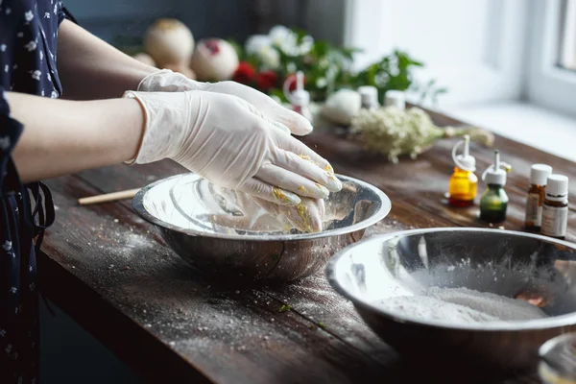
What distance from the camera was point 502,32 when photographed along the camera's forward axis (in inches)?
108

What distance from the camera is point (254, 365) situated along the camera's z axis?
3.19 ft

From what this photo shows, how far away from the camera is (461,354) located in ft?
2.87

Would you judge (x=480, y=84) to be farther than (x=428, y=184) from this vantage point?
Yes

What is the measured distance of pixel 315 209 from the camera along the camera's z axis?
3.88 ft

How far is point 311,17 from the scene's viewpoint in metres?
3.00

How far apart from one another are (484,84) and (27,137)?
7.21 ft

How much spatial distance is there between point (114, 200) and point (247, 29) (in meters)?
1.69

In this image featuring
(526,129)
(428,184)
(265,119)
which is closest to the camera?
(265,119)

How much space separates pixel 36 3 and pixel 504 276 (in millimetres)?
757

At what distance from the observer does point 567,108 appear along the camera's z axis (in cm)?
261

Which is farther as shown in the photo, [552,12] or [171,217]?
[552,12]

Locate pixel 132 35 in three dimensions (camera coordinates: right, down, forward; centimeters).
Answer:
(-57, -57, 285)

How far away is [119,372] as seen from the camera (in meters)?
1.72

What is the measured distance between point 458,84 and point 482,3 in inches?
11.8

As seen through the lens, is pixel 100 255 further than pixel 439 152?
No

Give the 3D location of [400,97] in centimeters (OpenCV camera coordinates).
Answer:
(29, -25, 203)

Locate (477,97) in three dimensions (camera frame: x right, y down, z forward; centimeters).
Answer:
(70, -35, 288)

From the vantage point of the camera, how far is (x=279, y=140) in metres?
1.19

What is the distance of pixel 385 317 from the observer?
34.9 inches

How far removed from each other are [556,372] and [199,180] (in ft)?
2.42

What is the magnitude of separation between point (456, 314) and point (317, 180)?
1.01ft

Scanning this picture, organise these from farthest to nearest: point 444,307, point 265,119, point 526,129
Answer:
point 526,129
point 265,119
point 444,307
